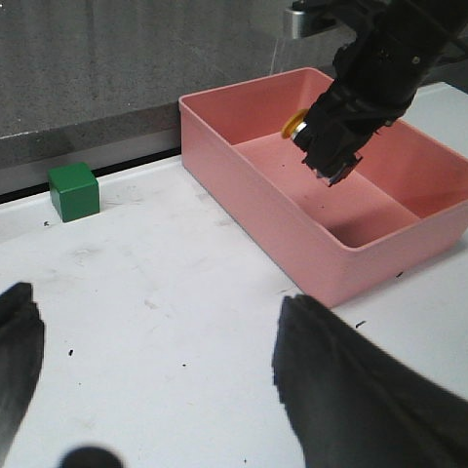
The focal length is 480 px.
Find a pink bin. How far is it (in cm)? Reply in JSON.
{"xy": [289, 210], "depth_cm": 48.4}
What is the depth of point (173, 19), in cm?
86.5
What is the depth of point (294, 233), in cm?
49.0
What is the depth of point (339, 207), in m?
0.624
